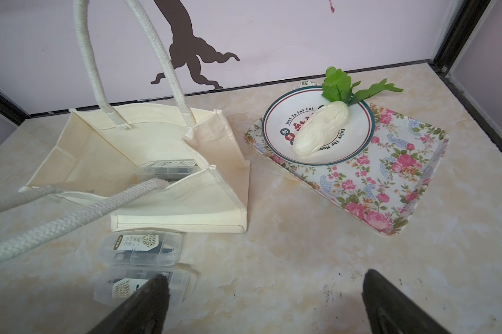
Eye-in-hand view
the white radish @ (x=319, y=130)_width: 5 cm
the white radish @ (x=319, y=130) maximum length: 12 cm
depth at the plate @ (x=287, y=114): 41 cm
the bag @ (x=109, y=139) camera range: 31 cm
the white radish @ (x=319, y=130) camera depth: 33 cm
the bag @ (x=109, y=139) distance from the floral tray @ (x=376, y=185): 42 cm
